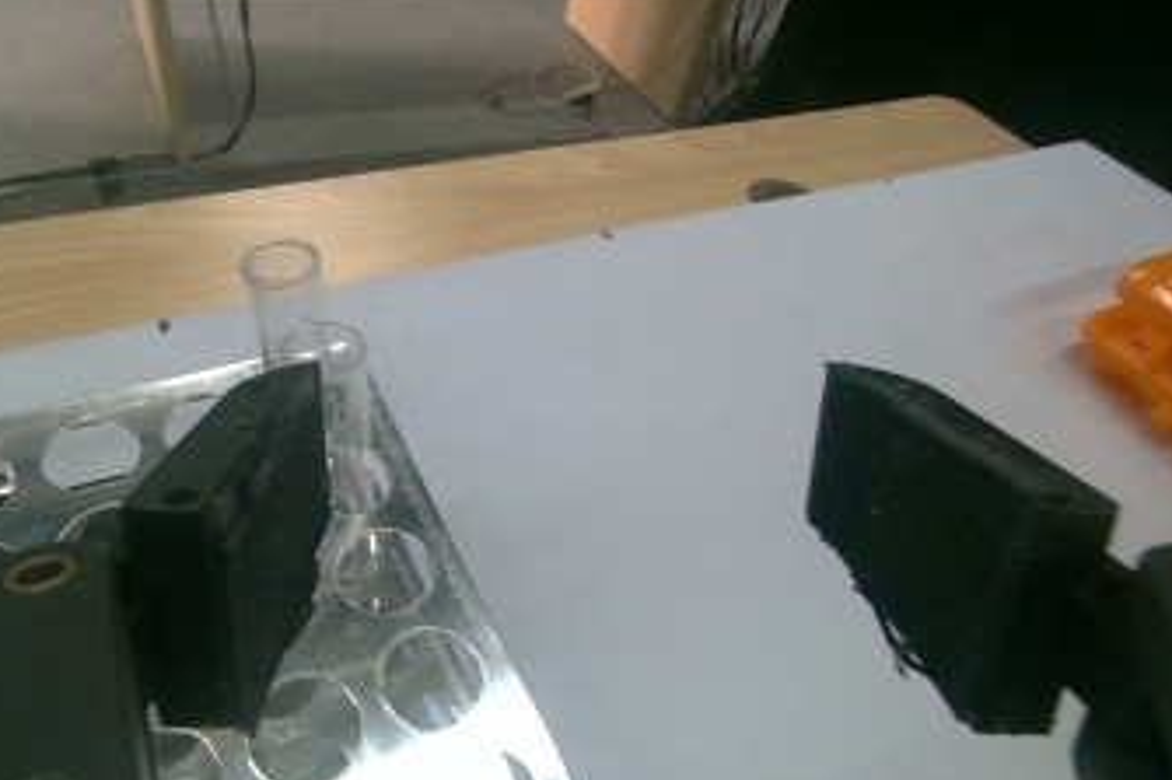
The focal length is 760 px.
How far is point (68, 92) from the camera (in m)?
1.62
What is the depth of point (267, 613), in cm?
7.9
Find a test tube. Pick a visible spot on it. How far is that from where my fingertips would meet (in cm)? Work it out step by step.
Where the fingertips would meet: at (560, 415), depth: about 11.2 cm
Test tube: at (278, 264), depth: about 14.9 cm
Forward = object depth - fingertip depth = 14.9 - 11.2 = 3.7 cm
Right of the fingertips: about -5.2 cm
Down from the fingertips: about -2.9 cm
Distance = sqrt(forward^2 + right^2 + down^2) = sqrt(3.7^2 + (-5.2)^2 + (-2.9)^2) = 7.0 cm
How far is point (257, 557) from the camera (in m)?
0.08
